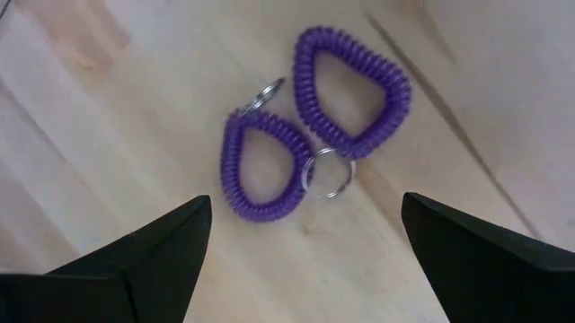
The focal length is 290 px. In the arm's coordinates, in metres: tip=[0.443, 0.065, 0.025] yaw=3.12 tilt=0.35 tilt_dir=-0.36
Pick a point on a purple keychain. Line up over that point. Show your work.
Purple keychain: at (320, 39)
Where the gripper would land: (328, 185)
Gap right in the picture ≈ -0.005 m
Gap up in the picture ≈ 0.063 m
Picture right, in the arm's axes = (cos(yaw), sin(yaw)) = (cos(3.12), sin(3.12)) = (-1.000, 0.022)
Picture up, in the arm's axes = (-sin(yaw), cos(yaw)) = (-0.022, -1.000)
Move = gap right × picture right + gap up × picture up = -0.005 × (-1.000, 0.022) + 0.063 × (-0.022, -1.000) = (0.004, -0.063) m
Goal = tip + move = (0.443, 0.065) + (0.004, -0.063) = (0.447, 0.002) m
Distance to move = √(0.004² + (-0.063)²) = 0.063 m
Lined up before moving (within 0.02 m)? 0.063 ≥ 0.02, so no
